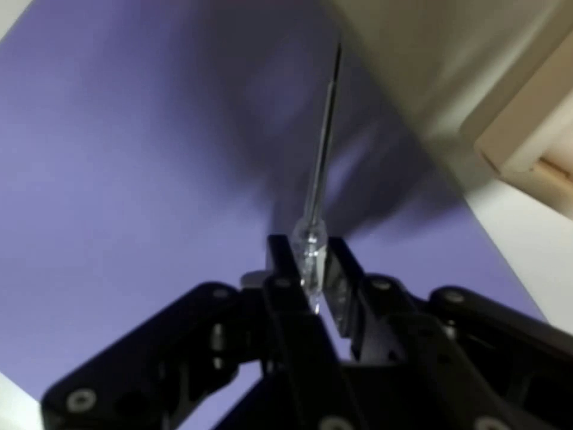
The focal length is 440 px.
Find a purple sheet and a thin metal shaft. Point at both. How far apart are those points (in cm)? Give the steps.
Purple sheet: at (95, 187), depth ≈ 18.8 cm
Thin metal shaft: at (313, 208), depth ≈ 17.0 cm
Offset across the image ≈ 9.0 cm
Depth offset = 18.8 - 17.0 = 1.8 cm
Total distance = √(offset across the image² + depth offset²) = √(9.0² + 1.8²) = 9.2 cm
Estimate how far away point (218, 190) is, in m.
0.178
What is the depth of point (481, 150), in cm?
14.6
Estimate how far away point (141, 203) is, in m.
0.187
